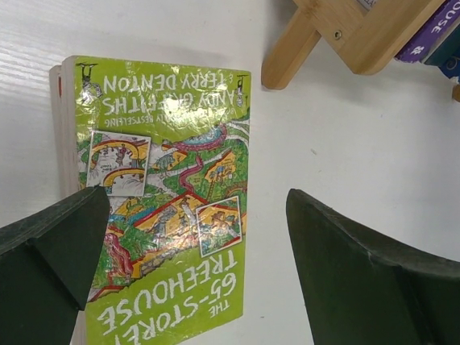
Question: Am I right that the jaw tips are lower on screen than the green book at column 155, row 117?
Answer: Yes.

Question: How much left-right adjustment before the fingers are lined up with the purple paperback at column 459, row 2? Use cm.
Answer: To be in line with the purple paperback at column 459, row 2, the fingertips should slide 15.4 centimeters right.

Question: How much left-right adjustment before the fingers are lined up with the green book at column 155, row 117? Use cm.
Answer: To be in line with the green book at column 155, row 117, the fingertips should slide 2.9 centimeters left.

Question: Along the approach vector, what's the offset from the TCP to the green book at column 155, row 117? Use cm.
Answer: In the pointing direction, the distance still to close between the jaws and the green book at column 155, row 117 is 7.8 centimeters.

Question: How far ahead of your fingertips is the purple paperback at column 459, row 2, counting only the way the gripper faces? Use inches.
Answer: Moving straight along its axis, the tool tip reaches the level of the purple paperback at column 459, row 2 after 4.8 inches.

